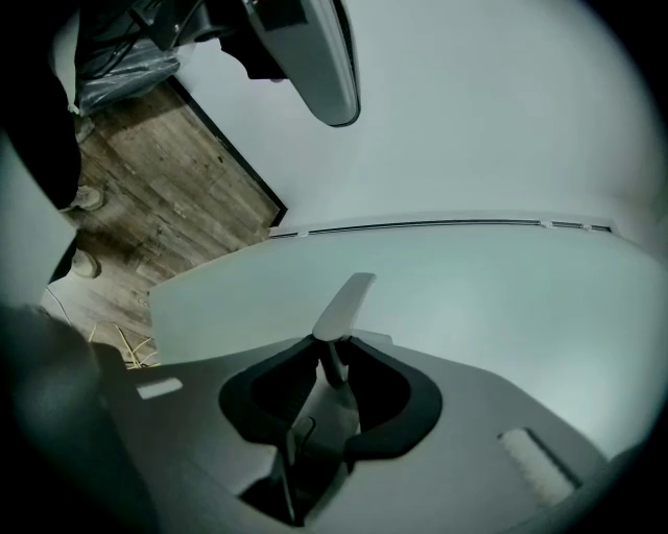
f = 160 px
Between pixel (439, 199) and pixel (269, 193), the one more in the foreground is pixel (439, 199).
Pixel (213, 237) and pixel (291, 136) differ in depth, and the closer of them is pixel (291, 136).
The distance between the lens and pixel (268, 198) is 111 cm.
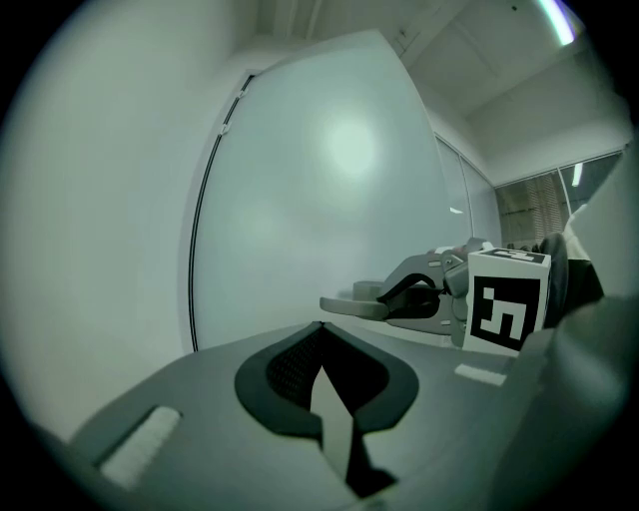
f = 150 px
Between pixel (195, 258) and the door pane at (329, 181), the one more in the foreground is pixel (195, 258).
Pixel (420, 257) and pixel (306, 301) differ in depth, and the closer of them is pixel (420, 257).
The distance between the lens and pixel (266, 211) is 63 cm.
